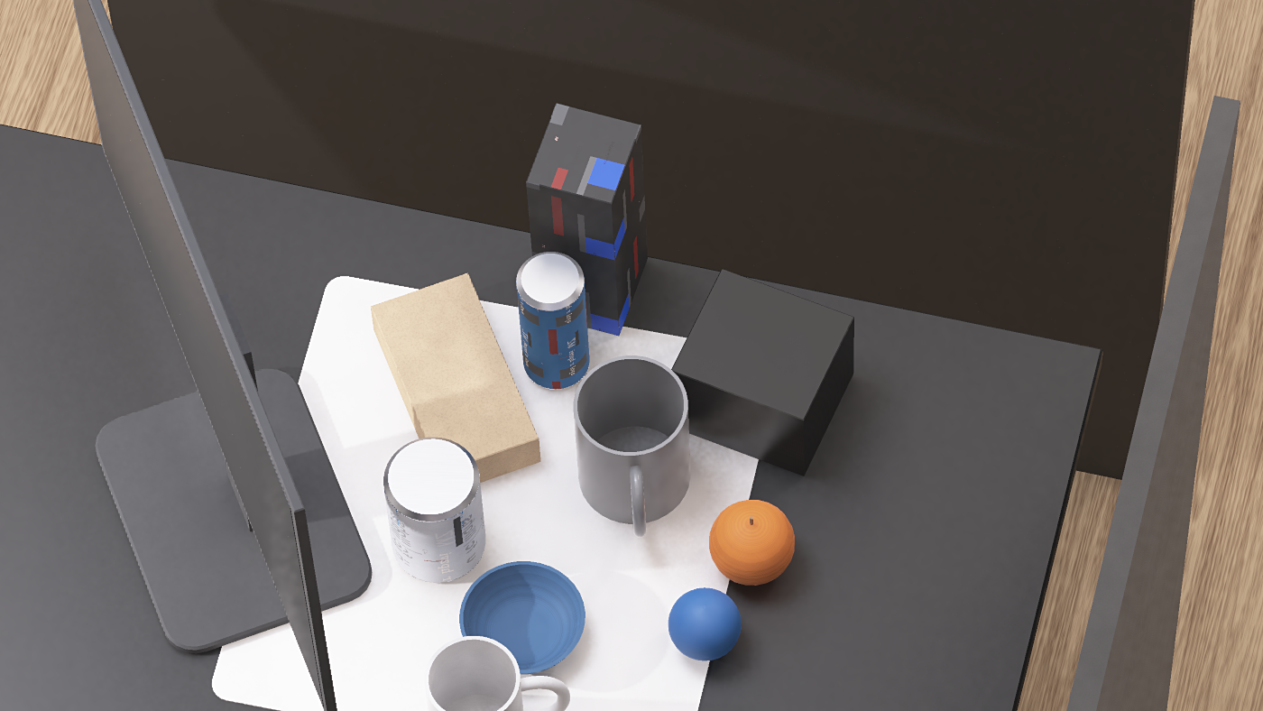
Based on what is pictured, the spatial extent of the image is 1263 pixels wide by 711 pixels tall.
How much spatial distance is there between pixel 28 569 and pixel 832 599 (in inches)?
24.85

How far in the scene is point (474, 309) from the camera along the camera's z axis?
15.039 feet

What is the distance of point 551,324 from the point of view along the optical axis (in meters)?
4.496

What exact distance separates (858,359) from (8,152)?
0.721m

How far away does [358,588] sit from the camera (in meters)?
4.496

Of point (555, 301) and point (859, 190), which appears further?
point (859, 190)

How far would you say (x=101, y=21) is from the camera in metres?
4.212

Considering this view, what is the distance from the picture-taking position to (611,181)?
14.583 ft

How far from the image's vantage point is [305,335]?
462.4 cm

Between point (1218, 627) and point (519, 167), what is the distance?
77.6cm

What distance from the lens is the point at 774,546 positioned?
14.617 feet

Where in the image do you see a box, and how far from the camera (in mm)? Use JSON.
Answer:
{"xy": [765, 371], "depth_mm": 4488}

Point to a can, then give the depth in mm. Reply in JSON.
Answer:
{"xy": [553, 320], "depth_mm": 4491}

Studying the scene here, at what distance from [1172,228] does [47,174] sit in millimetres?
1273

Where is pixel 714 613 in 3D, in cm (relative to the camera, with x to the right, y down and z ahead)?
(6.3, 19.8, 442.6)

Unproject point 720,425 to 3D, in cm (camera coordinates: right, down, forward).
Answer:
(7.0, 5.5, 453.3)

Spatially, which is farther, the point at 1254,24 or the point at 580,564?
the point at 1254,24

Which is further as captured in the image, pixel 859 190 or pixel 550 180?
pixel 859 190

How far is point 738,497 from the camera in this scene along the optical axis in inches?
178.68
